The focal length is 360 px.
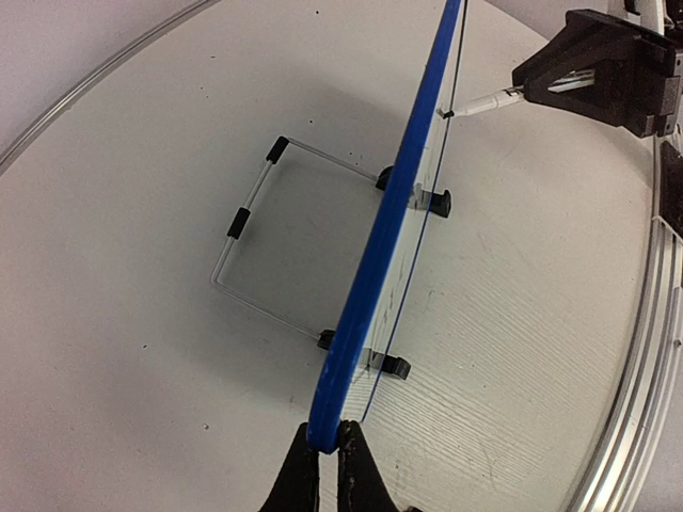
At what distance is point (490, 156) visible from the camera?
37.6cm

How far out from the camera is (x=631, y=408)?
0.274 meters

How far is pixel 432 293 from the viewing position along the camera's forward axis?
309mm

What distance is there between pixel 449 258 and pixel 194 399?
25.2 centimetres

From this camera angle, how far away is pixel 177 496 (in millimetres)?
223

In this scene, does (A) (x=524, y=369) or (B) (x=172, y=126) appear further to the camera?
(B) (x=172, y=126)

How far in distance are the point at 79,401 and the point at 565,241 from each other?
0.505m

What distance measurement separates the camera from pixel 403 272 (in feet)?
1.030

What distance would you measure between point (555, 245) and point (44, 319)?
519 mm

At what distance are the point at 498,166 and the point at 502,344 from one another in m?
0.196

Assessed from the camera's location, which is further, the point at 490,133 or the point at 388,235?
the point at 490,133

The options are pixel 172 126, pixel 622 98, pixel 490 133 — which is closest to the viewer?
pixel 622 98

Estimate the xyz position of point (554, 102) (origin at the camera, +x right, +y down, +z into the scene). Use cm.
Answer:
(13.8, -9.1, 18.5)

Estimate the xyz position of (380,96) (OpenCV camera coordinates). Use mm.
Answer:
(55, -175, 388)

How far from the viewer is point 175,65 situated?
0.381m

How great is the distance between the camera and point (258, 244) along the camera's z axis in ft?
1.010

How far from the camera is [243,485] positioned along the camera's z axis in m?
0.235
